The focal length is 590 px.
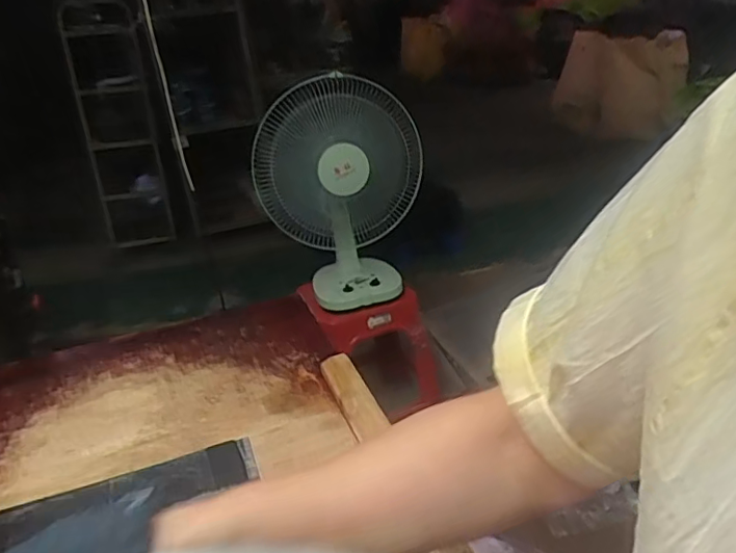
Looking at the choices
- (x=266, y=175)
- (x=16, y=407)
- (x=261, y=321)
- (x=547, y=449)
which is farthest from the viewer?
(x=266, y=175)

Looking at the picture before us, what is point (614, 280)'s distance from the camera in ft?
0.827

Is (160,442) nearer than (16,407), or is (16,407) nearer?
(160,442)

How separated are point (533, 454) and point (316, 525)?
0.431 ft

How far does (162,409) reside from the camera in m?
0.681

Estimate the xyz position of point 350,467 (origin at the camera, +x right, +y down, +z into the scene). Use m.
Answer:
(-0.010, 0.110, 0.341)

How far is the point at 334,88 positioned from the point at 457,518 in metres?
1.127

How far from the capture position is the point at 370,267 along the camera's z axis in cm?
170.6

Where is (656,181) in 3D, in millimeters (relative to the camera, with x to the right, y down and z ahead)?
(117, -39, 241)

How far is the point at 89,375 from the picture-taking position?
29.98 inches

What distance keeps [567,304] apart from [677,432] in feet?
0.297

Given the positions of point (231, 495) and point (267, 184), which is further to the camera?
point (267, 184)

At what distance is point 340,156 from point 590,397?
1.170 m

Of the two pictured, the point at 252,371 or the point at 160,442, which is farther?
the point at 252,371

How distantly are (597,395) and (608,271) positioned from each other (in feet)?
0.196

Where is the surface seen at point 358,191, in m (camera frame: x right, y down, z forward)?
(-0.024, -0.209, 1.462)

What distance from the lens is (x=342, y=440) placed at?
62.0 centimetres

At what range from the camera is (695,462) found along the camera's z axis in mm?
212

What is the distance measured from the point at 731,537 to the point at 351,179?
1.289 meters

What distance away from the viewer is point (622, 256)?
249mm

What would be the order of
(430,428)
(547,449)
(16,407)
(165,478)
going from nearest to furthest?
(547,449) → (430,428) → (165,478) → (16,407)

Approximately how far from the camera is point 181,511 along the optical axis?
0.311 meters

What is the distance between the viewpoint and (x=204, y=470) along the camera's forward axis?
23.38 inches
